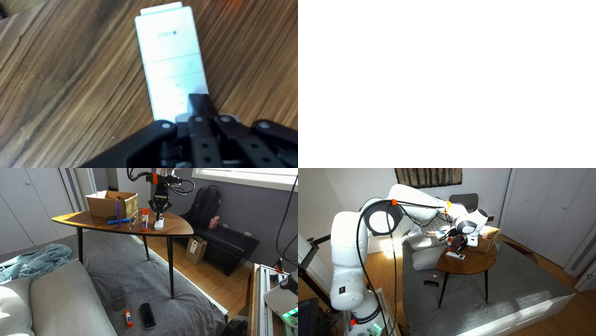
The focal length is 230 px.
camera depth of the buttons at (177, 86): 7.0 inches
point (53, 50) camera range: 7.7 inches
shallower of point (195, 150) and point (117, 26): point (195, 150)
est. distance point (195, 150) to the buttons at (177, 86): 3.5 inches
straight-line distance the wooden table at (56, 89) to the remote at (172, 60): 3.8 inches
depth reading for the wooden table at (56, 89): 7.6 inches
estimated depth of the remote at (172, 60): 7.0 inches
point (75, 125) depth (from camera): 7.6 inches
